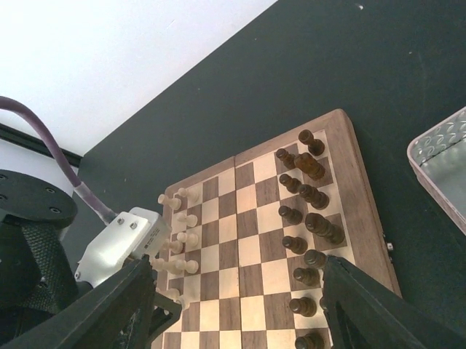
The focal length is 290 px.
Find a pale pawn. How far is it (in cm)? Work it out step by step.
Pixel: (173, 203)
Edge pixels: (158, 198), (180, 205)
Apparent span = sqrt((180 - 158)^2 + (205 - 198)^2) = 23 px
Physical span ≈ 3.3 cm
Depth = focal length * physical span / apparent span = 290 * 3.3 / 23 = 41.6 cm
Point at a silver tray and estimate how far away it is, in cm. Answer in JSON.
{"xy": [437, 152], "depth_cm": 23.8}
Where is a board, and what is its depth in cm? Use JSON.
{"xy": [240, 291], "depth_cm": 29.4}
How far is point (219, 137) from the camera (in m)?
0.451
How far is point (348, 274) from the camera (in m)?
0.076
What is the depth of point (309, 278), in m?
0.239
